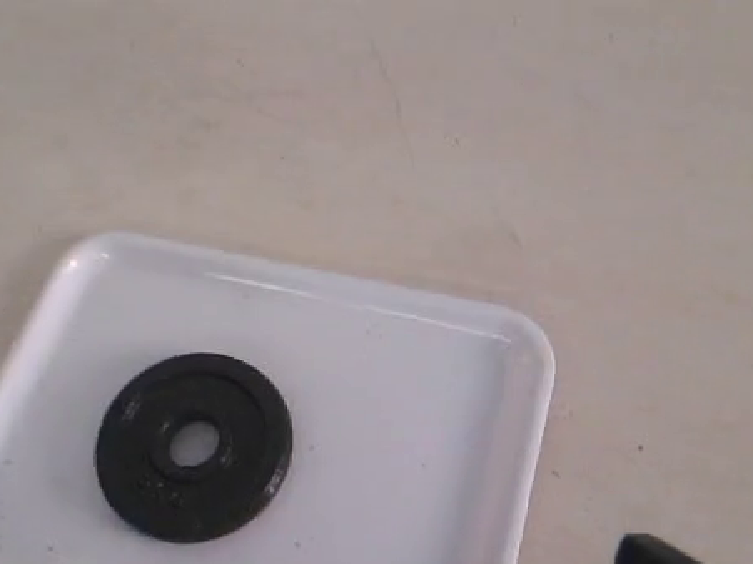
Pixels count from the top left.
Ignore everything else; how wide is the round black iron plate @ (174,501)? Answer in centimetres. 9.1 cm
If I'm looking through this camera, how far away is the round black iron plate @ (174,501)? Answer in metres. 0.365 m
